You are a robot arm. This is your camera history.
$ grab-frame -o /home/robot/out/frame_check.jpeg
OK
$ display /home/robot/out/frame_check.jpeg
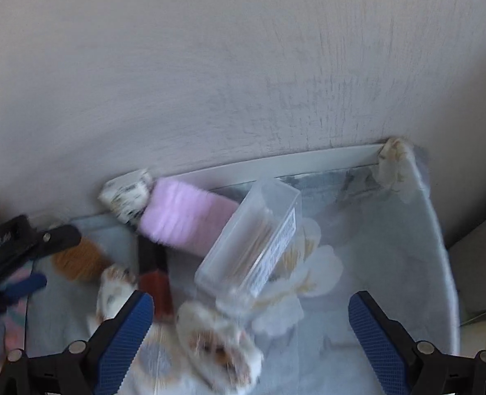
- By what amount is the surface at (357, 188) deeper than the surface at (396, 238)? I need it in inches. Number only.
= 0.9
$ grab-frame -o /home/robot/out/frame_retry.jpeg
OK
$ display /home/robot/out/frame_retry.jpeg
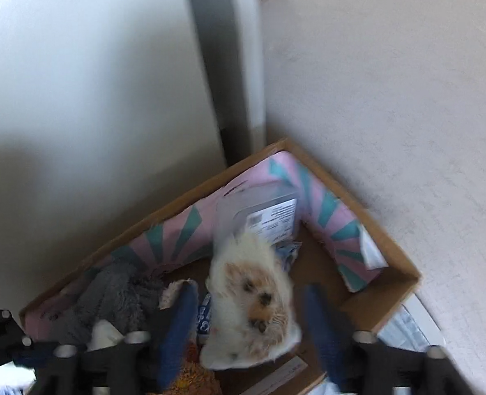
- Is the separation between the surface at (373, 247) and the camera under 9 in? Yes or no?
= Yes
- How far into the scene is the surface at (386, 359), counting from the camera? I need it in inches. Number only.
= 2.3
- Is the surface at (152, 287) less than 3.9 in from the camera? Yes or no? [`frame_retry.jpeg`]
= No
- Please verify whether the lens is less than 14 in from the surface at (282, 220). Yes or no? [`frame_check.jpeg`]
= Yes
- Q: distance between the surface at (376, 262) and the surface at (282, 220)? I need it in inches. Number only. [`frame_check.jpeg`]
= 2.9
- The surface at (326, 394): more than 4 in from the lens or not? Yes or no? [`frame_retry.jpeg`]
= Yes
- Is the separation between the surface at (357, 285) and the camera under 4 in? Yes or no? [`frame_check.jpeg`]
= No
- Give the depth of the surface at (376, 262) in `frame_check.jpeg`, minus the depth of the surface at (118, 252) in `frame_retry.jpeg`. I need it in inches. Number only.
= -1.1
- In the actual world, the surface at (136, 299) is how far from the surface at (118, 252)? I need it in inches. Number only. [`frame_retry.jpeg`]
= 1.6
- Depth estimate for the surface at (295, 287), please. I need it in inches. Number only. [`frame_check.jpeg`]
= 6.3
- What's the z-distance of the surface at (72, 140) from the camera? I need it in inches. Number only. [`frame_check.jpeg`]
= 6.2
